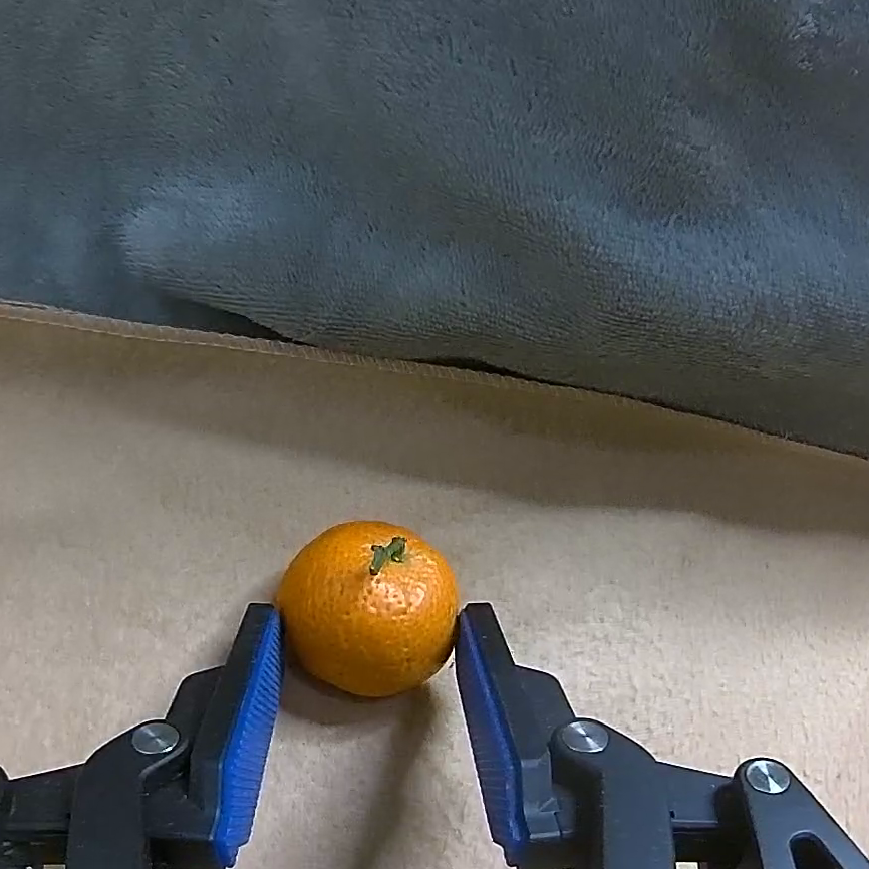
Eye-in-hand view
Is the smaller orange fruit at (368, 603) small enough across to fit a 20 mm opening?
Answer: nope
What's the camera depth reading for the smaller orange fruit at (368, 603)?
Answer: 109 mm
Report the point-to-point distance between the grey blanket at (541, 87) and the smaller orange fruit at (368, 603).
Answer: 106 mm
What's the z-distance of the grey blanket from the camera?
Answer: 104 mm
